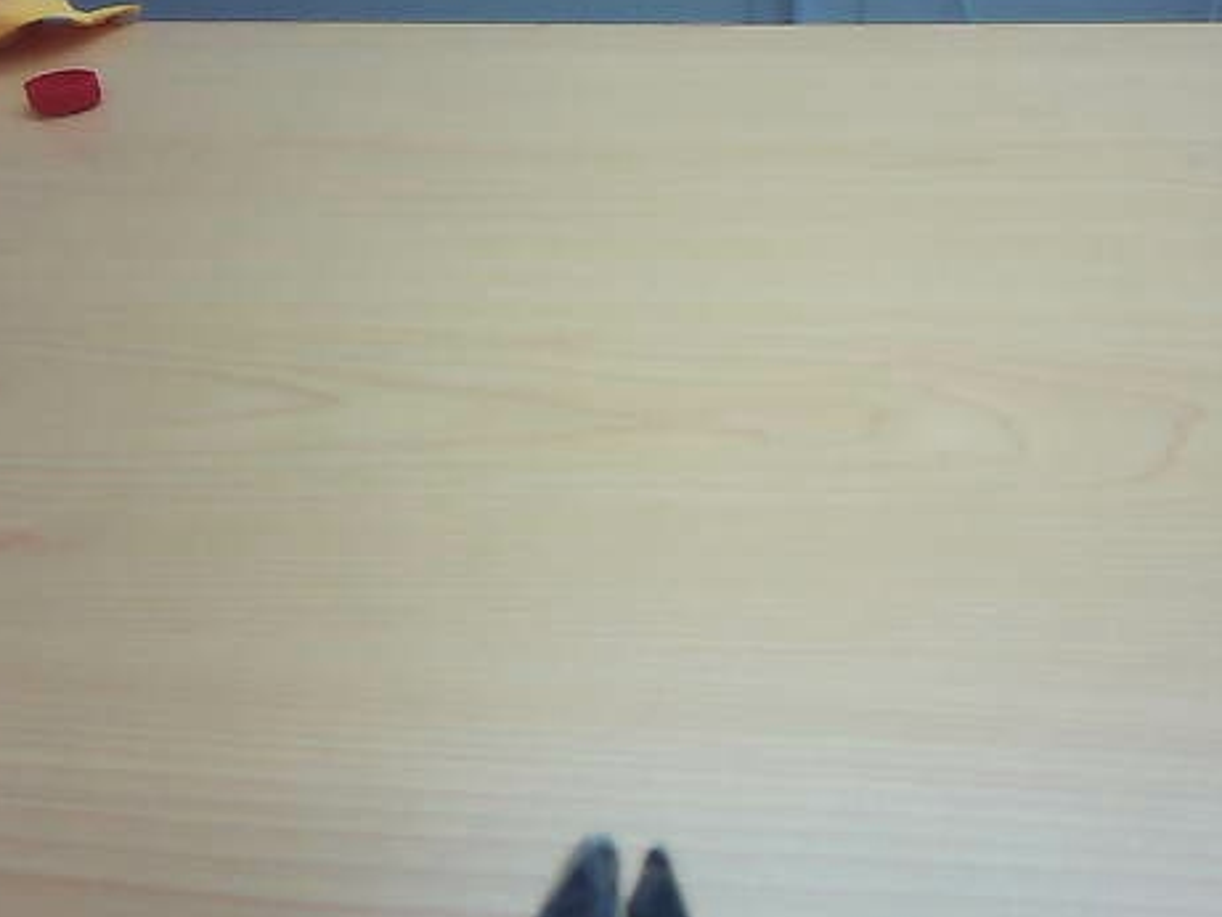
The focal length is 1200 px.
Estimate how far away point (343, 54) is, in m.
0.67
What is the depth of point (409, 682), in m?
0.29
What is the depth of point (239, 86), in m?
0.63
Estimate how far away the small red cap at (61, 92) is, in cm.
56.1
